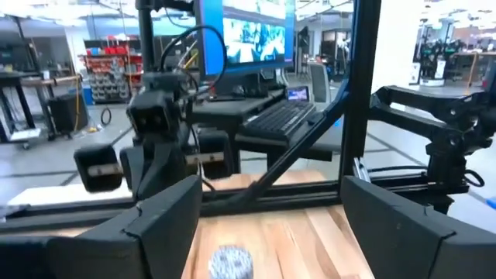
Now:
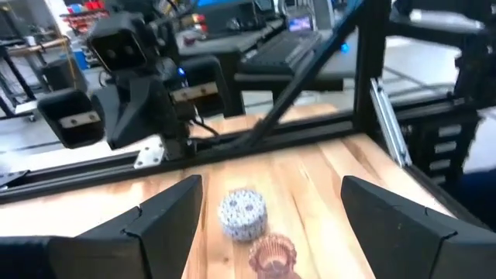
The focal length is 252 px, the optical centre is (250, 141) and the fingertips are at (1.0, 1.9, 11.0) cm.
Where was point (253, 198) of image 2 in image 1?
[241, 255]
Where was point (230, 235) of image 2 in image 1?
out of view
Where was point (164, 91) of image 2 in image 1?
[181, 155]
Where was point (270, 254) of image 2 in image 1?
out of view
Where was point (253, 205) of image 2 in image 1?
[242, 262]
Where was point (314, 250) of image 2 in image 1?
out of view
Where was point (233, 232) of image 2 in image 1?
out of view
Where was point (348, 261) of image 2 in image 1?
out of view
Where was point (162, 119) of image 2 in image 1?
[176, 177]
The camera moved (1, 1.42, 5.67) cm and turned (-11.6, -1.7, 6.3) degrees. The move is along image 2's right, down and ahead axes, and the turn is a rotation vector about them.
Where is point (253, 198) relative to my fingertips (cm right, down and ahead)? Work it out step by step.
Same point in image 1: (241, 255)
Lens distortion: small
Without the rotation = (241, 255) rotated by (11.6, 1.7, -6.3) degrees = (258, 198)
Disparity in x = 258 − 253 = 5 px, too small to triangulate
Estimated depth ≈ 32.3 cm
Right of the camera = (x − centre x) × depth ÷ focal length = (253 − 250) × 32.3 ÷ 252 = 0.4 cm
Down from the camera = (y − centre y) × depth ÷ focal length = (198 − 141) × 32.3 ÷ 252 = 7.3 cm
From the fingertips = (right, down, depth) − fingertips = (0.4, 7.3, 32.3) − (1.0, 1.9, 11.0) = (-0.6, 5.4, 21.3) cm
Between the fingers? no
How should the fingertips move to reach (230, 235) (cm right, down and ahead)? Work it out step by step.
Same point in image 1: out of view, so can't triangulate
Estimated depth ≈ 30.8 cm
Right of the camera = (x − centre x) × depth ÷ focal length = (230 − 250) × 30.8 ÷ 252 = -2.4 cm
Down from the camera = (y − centre y) × depth ÷ focal length = (235 − 141) × 30.8 ÷ 252 = 11.5 cm
From the fingertips = (right, down, depth) − fingertips = (-2.4, 11.5, 30.8) − (1.0, 1.9, 11.0) = (-3.4, 9.6, 19.8) cm
Between the fingers? no
